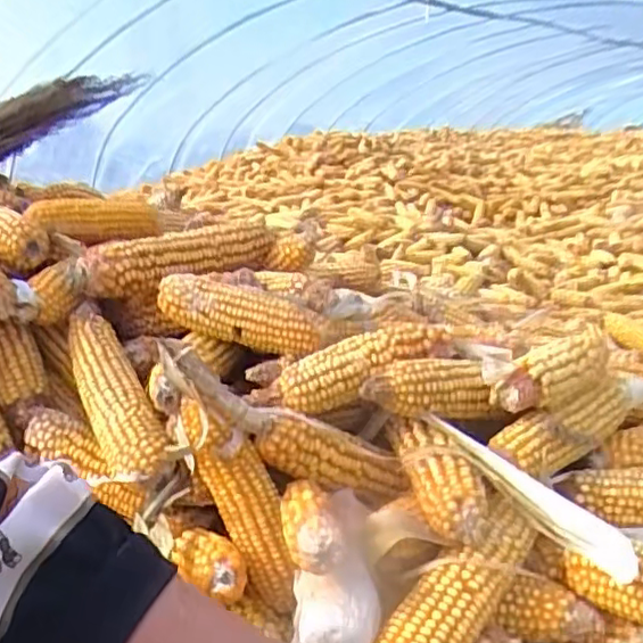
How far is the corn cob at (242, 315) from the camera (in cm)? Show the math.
Edges: (158, 291), (329, 342)
True span ≈ 14.8 cm
Span in pixels = √((329 - 158)² + (342 - 291)²) = 178 px
Focal length ≈ 690 px
Distance from the camera = focal length · true span / span in pixels = 690 · 14.8 / 178 = 57.4 cm
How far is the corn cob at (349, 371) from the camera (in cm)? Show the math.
Edges: (265, 405), (445, 326)
True span ≈ 15.1 cm
Span in pixels = √((445 - 265)² + (405 - 326)²) = 197 px
Distance from the camera = focal length · true span / span in pixels = 690 · 15.1 / 197 = 52.9 cm
